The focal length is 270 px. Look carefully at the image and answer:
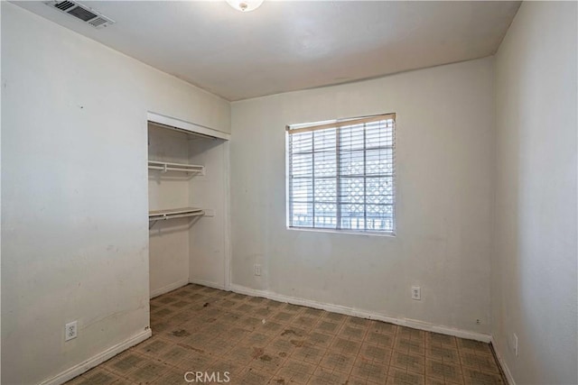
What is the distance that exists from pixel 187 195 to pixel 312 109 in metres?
2.11

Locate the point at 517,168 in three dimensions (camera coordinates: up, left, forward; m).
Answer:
(0.16, -1.47, 1.72)

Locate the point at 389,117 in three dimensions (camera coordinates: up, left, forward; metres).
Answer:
(0.74, -0.99, 2.64)

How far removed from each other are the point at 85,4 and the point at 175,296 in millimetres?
2987

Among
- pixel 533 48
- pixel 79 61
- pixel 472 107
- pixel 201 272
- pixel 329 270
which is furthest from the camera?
pixel 201 272

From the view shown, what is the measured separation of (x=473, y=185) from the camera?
2297mm

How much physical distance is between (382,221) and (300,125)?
1404 millimetres

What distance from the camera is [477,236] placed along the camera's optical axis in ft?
7.51

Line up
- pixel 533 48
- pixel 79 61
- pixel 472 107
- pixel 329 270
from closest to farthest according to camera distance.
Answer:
1. pixel 533 48
2. pixel 79 61
3. pixel 472 107
4. pixel 329 270

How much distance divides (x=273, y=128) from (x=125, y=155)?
1.60 m

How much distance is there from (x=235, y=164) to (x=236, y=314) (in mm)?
1779

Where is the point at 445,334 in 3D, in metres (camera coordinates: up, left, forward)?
(-1.27, -1.40, 2.39)

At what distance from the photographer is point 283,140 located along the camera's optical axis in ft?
10.4

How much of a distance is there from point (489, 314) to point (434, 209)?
963 millimetres

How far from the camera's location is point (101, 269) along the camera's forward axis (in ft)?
6.84

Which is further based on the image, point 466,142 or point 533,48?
point 466,142

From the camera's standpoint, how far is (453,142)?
2363mm

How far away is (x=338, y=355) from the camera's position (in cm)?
211

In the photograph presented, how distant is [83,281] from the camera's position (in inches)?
77.7

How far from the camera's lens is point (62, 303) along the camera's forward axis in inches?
72.8

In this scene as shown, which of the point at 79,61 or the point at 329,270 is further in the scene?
the point at 329,270

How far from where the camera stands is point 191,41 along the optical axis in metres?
2.02
